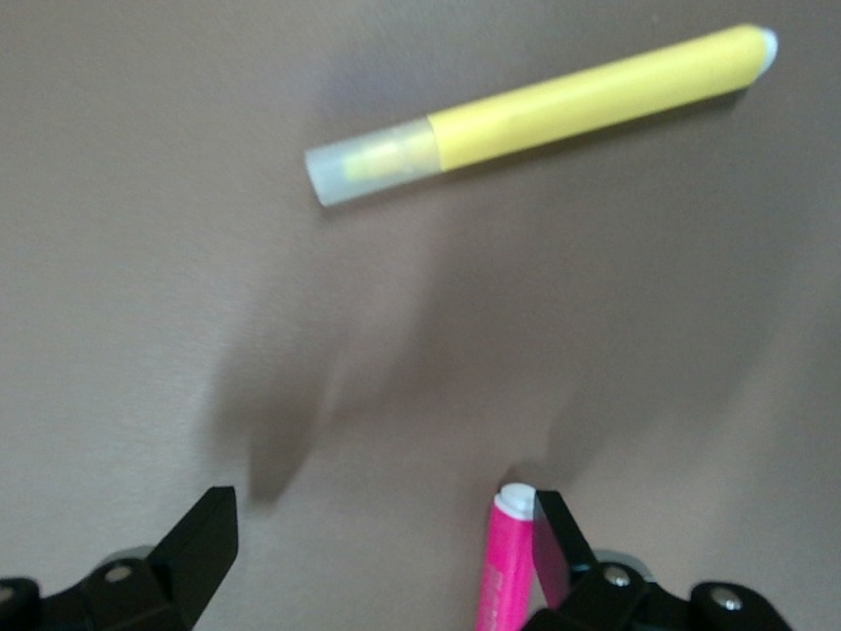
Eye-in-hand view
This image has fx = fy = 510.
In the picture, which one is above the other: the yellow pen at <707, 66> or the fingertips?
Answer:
the yellow pen at <707, 66>
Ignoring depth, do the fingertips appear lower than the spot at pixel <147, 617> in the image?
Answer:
no
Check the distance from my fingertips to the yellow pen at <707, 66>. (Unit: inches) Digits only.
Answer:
6.3
